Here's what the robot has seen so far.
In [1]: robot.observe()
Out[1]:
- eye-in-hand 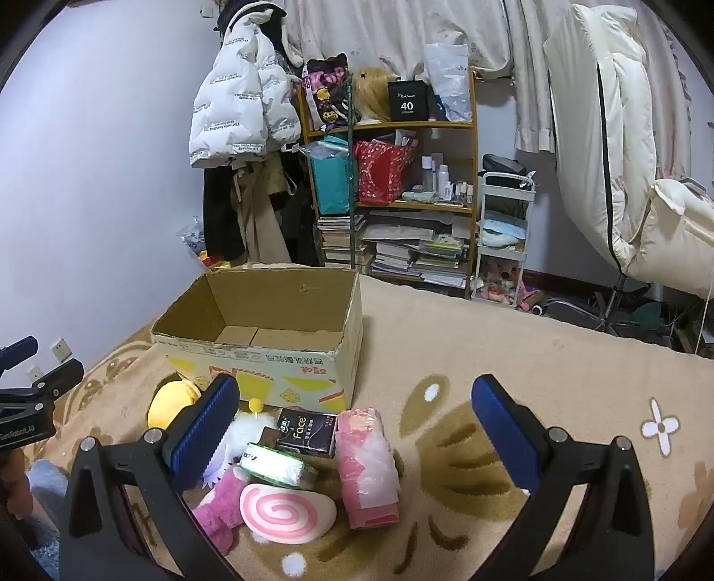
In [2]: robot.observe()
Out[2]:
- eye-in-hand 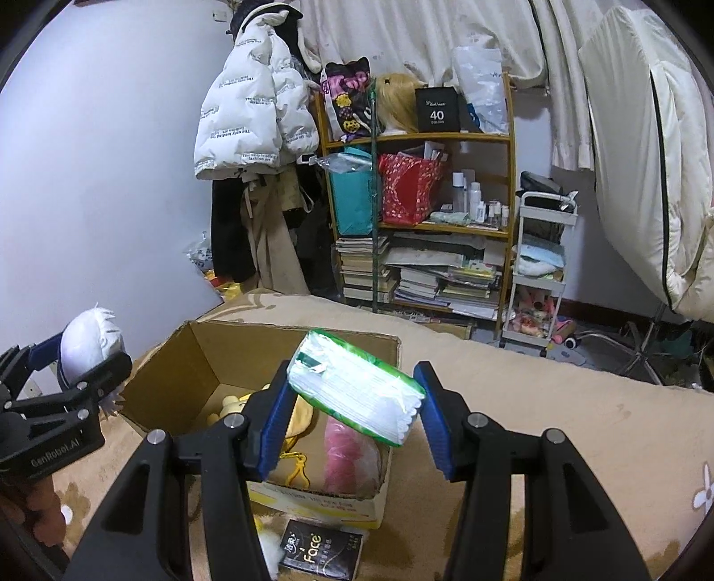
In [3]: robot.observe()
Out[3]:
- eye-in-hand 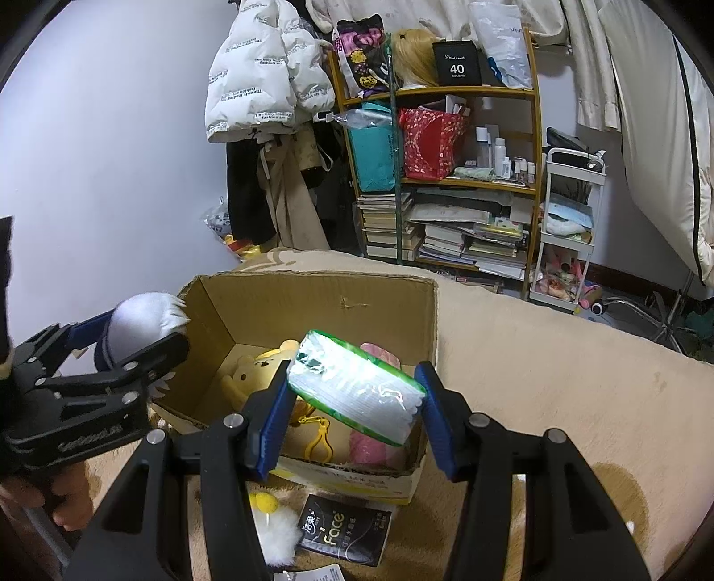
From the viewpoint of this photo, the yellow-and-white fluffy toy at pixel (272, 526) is 13 cm away.
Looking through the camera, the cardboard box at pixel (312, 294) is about 24 cm away.
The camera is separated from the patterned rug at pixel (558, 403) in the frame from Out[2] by 26 cm.
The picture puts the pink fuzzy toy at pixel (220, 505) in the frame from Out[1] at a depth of 17 cm.
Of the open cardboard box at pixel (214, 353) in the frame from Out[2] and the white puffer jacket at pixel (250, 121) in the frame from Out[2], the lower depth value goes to the open cardboard box.
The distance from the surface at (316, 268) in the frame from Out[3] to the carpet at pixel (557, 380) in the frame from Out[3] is 42 cm.
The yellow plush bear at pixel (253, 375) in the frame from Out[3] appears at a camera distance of 23 cm.
